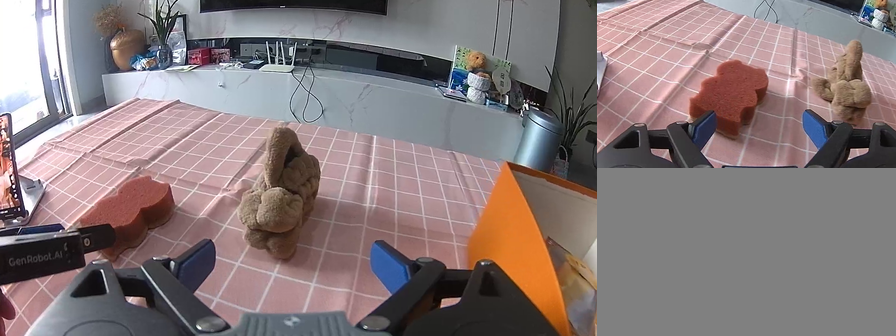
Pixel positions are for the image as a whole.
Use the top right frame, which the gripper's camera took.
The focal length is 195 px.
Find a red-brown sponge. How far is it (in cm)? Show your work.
Location: (730, 92)
Edge pixels: (701, 83), (756, 108)
Size in the image = sqrt((756 - 701)^2 + (108 - 83)^2) = 60 px
Actual size: about 7.7 cm
Depth = focal length * actual size / size in the image = 195 * 7.7 / 60 = 25.0 cm
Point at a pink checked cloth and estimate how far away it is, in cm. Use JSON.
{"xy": [660, 50], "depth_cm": 34.3}
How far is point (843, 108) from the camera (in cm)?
26.2
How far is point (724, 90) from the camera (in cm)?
24.1
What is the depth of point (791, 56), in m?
0.423
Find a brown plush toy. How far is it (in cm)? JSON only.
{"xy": [845, 85], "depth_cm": 26.8}
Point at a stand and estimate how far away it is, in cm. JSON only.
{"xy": [600, 70], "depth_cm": 24.4}
